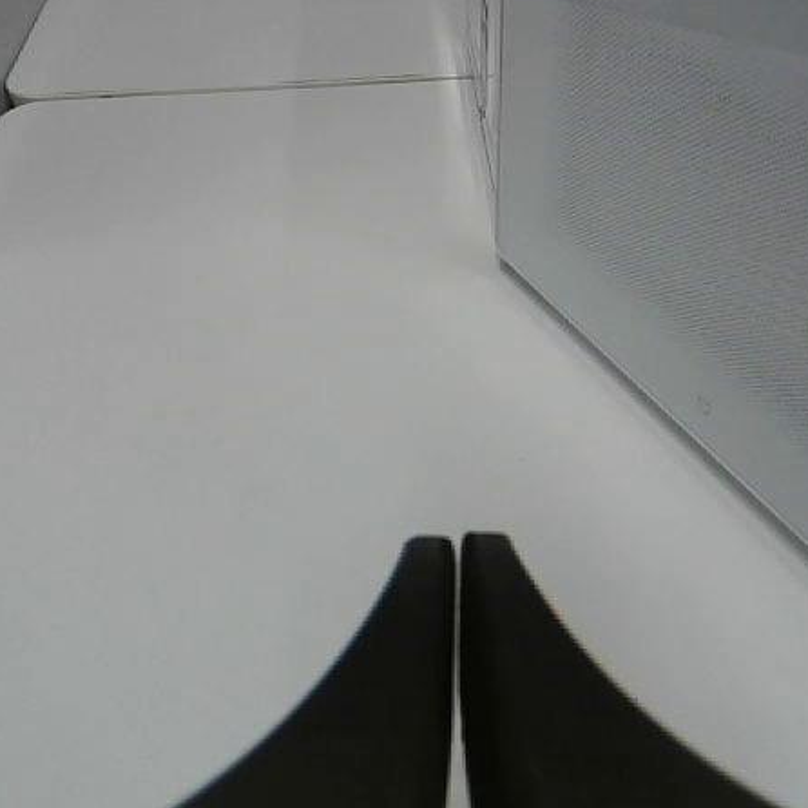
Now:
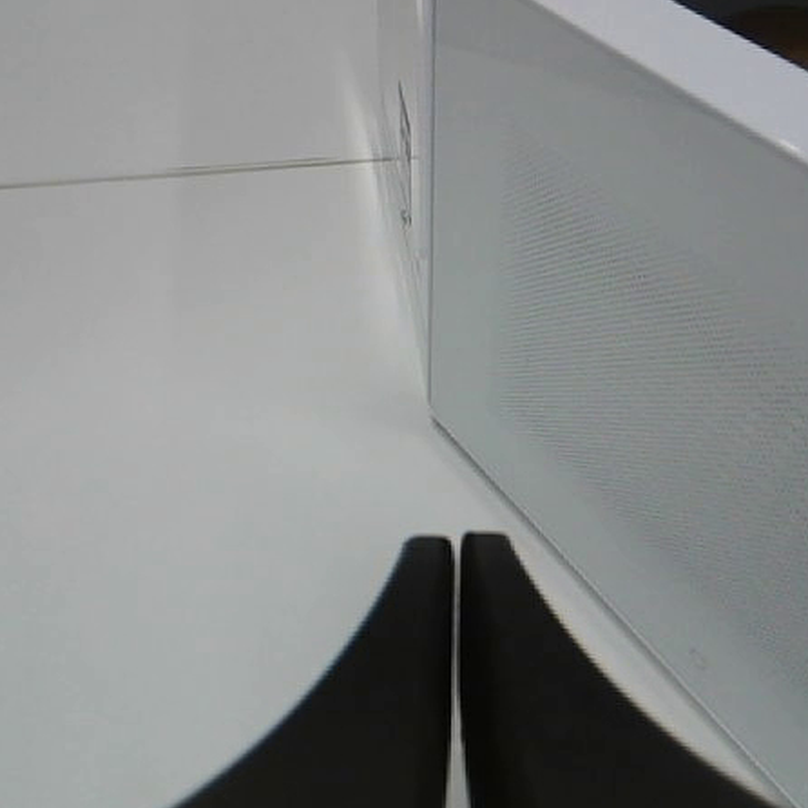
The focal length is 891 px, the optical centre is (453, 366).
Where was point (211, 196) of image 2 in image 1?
[319, 103]
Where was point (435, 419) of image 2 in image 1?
[500, 257]
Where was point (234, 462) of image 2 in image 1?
[333, 289]
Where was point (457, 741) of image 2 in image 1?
on the gripper
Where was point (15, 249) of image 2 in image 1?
[160, 138]
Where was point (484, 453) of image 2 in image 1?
[539, 277]
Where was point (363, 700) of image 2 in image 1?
on the gripper
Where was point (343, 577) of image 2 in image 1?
[419, 367]
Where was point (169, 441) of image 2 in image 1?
[281, 272]
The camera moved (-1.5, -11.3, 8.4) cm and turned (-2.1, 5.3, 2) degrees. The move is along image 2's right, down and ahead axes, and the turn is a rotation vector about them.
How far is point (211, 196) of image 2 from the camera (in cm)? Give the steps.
Same point in image 1: (319, 103)
Lens distortion: small
Without the rotation = (319, 103) rotated by (2.1, -5.3, -2) degrees = (221, 68)
Disparity in y = 68 - 196 = -128 px
Pixels from centre = 68 - 366 = -298 px
Depth = (focal length · move down - pixels from centre · move ahead) / disparity = (891 · (-11.3) - (-298) · 8.4) / (-128) = (-10068.3 - (-2503.2)) / (-128) = -7565.1 / (-128) = 59.1 cm
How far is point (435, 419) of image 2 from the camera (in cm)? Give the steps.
Same point in image 1: (500, 257)
Lens distortion: small
Without the rotation = (500, 257) rotated by (2.1, -5.3, -2) degrees = (413, 224)
Disparity in y = 224 - 419 = -195 px
Pixels from centre = 224 - 366 = -142 px
Depth = (focal length · move down - pixels from centre · move ahead) / disparity = (891 · (-11.3) - (-142) · 8.4) / (-195) = (-10068.3 - (-1192.8)) / (-195) = -8875.5 / (-195) = 45.5 cm
